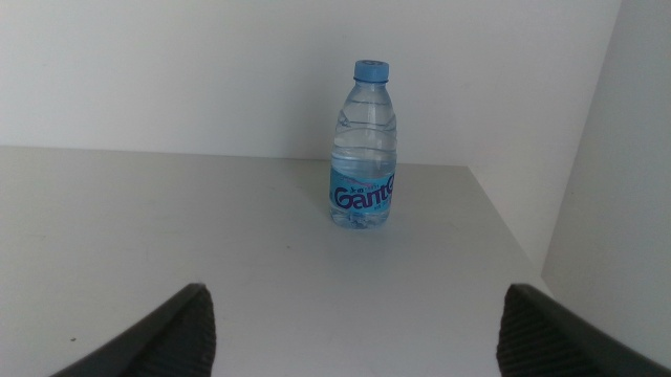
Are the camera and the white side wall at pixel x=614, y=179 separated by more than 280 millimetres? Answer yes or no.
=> yes
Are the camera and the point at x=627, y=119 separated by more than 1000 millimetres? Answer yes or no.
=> no
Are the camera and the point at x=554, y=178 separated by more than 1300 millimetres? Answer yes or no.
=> no
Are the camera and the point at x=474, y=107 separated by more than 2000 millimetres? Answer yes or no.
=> no
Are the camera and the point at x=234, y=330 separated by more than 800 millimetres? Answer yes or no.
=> no
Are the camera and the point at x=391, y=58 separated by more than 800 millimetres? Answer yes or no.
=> no
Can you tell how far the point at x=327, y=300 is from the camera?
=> 401 millimetres
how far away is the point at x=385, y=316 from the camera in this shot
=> 390 millimetres
